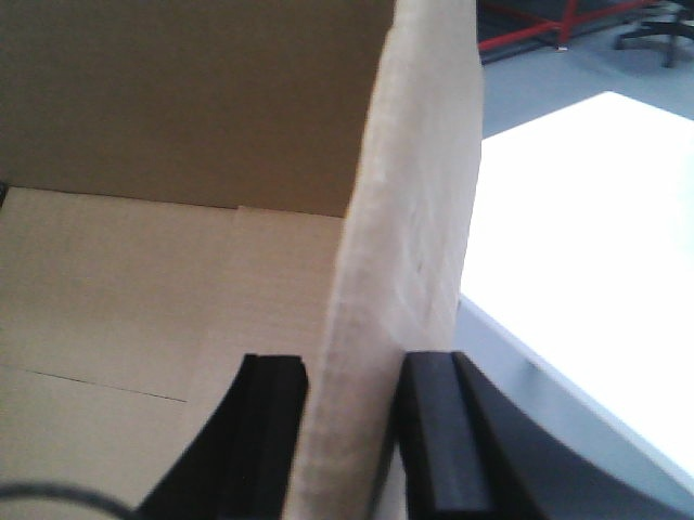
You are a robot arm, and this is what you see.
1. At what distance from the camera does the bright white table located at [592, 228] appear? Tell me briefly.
It's about 0.771 m away.
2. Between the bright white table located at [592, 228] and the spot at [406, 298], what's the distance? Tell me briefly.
Roughly 0.749 m in a straight line.
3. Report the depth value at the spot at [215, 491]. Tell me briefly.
0.074 m from the camera.
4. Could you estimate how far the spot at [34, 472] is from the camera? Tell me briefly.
The spot at [34, 472] sits about 0.318 m away.
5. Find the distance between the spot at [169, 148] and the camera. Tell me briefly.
Approximately 0.291 m.
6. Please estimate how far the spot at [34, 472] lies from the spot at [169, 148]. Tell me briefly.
Roughly 0.209 m.
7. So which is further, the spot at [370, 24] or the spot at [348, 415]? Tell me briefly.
The spot at [370, 24] is farther.
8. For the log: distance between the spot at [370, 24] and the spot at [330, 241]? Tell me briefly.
That's roughly 0.179 m.
